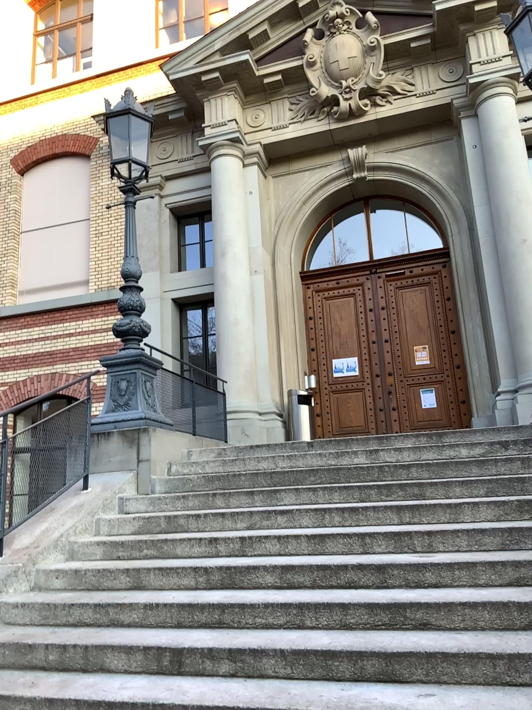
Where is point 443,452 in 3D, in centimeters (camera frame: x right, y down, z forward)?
(142, 83, 470)

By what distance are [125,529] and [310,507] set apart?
1.36 m

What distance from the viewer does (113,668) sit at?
282 cm

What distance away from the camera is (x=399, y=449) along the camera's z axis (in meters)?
4.94

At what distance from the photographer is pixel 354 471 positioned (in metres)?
4.68

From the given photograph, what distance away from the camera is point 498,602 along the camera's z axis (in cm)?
282

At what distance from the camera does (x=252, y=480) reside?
16.0 feet

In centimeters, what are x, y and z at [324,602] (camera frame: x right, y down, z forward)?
(31, 132, 306)

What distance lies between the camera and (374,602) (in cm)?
299

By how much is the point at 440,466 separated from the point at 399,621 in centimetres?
184

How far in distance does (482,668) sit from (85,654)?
187cm

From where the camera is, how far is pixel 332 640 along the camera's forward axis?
2674mm

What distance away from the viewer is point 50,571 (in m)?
3.84

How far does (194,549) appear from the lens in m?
3.86

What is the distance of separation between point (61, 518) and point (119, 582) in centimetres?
96

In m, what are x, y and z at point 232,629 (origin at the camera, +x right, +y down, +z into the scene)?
(-0.16, 1.41, 2.94)
